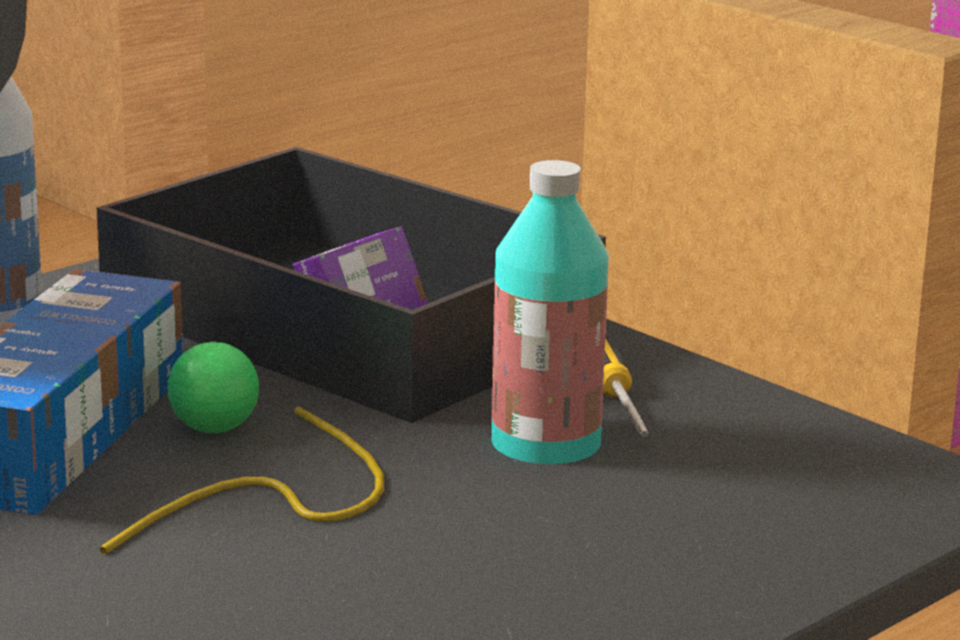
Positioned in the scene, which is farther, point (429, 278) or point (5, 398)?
point (429, 278)

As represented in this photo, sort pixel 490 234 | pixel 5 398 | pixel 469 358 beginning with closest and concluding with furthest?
1. pixel 5 398
2. pixel 469 358
3. pixel 490 234

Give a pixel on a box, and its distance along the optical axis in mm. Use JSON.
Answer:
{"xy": [80, 377], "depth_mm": 1317}

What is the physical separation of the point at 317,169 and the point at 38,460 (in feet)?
1.563

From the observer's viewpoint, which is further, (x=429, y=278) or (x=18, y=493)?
(x=429, y=278)

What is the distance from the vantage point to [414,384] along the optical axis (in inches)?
55.27

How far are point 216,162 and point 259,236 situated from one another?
2479 mm

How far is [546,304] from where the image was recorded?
1.322 m

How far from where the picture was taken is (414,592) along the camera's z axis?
120.6 centimetres

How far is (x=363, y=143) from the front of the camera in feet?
14.002

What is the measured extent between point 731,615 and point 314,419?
1.103 feet

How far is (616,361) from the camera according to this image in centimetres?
145.6

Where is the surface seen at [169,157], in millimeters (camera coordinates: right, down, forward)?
(-528, -276, 3761)

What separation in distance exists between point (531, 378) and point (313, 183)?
1.356ft

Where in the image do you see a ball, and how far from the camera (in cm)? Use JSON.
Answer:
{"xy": [213, 387], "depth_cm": 136.0}

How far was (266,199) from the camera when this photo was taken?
168.8 cm

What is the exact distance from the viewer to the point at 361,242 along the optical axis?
1.506 meters

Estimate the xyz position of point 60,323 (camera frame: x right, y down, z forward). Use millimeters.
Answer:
(-261, 2, 1378)

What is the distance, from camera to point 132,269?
5.102ft
